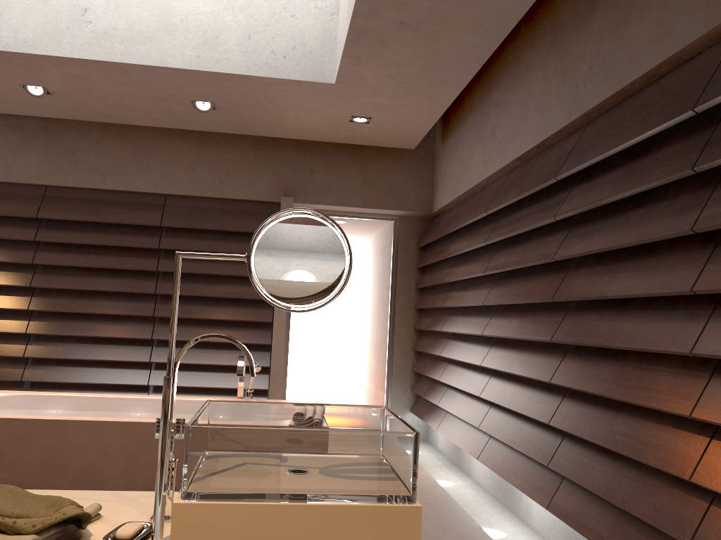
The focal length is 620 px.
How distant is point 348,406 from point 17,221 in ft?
15.5

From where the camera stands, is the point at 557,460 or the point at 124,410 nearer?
the point at 557,460

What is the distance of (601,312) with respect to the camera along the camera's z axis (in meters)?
2.58

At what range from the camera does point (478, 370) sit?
4.09 metres

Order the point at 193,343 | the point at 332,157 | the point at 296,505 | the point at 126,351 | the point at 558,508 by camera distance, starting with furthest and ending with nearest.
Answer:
the point at 332,157 > the point at 126,351 > the point at 558,508 > the point at 193,343 > the point at 296,505

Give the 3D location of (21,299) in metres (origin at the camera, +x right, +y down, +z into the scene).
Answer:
(-2.76, 0.24, 5.08)

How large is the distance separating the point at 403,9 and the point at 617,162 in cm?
124

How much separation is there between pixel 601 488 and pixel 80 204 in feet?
14.9

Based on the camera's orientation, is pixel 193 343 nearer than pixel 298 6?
Yes

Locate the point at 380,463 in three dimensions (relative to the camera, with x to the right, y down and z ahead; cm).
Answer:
(4, 34, 110)

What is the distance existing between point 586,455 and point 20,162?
16.0 ft

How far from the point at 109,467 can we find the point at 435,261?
10.1 ft

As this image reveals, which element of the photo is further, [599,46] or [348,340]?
[348,340]

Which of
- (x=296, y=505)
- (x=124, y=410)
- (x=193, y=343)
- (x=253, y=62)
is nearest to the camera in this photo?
(x=296, y=505)

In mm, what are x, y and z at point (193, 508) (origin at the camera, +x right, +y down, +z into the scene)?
(-280, 399, 1046)

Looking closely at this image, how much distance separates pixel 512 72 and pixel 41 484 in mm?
3342

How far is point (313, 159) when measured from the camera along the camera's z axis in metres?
5.52

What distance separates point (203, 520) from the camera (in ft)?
3.43

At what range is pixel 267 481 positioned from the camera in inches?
42.2

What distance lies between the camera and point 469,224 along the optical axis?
15.4 ft

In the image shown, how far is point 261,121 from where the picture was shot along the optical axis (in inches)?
191

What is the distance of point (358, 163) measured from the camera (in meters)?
5.57

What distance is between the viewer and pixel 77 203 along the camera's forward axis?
5.23 metres
